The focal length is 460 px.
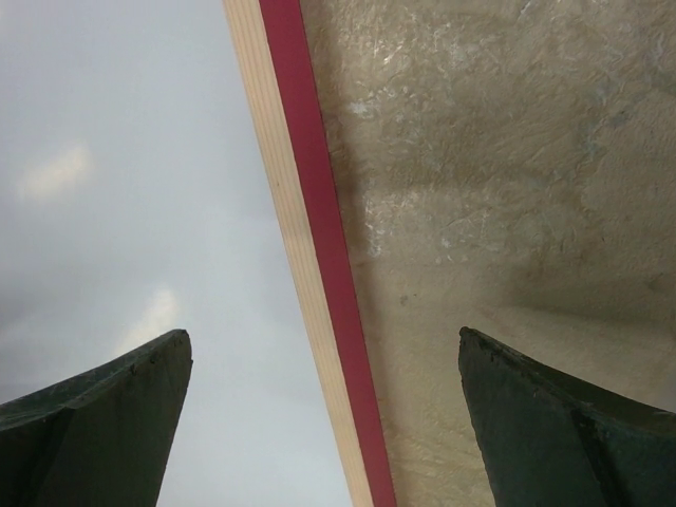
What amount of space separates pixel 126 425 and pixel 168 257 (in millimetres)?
147

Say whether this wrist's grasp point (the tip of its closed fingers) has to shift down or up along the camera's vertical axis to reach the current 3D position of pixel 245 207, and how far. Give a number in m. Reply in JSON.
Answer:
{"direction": "up", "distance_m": 0.048}

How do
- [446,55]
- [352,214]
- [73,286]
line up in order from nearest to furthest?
[446,55], [352,214], [73,286]

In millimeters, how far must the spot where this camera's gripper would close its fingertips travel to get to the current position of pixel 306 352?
80

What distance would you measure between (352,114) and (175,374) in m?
0.100

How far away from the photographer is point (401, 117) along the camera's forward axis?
0.147 m

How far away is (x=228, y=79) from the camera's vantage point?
0.554 ft

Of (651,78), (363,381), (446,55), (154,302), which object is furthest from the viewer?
(154,302)

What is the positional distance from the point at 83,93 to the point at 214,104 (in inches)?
3.11

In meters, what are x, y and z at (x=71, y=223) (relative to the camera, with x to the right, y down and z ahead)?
(-0.154, -0.017, 0.259)

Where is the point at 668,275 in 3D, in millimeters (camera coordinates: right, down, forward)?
(91, 6, 127)

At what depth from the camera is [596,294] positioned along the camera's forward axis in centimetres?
14.0

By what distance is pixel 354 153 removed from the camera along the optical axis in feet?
0.533

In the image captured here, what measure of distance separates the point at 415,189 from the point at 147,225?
0.144 metres

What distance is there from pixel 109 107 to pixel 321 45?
11.4 centimetres

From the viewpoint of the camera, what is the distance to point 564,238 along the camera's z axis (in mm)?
137

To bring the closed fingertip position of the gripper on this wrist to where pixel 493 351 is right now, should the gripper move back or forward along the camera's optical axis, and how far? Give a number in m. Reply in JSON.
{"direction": "back", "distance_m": 0.029}

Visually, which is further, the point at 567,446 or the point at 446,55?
the point at 446,55

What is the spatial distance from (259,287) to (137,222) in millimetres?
75

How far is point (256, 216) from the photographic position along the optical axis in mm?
195

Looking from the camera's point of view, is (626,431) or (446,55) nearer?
(626,431)

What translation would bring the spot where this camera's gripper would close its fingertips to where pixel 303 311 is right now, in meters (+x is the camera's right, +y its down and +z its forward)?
(-0.009, -0.004, 0.044)

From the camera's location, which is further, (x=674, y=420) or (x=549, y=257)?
(x=549, y=257)

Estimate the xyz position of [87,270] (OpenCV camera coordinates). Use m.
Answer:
(-0.152, 0.011, 0.273)

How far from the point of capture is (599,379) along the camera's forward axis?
6.04 inches

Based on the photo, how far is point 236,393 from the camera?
276 mm

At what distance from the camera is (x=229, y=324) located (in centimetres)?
24.2
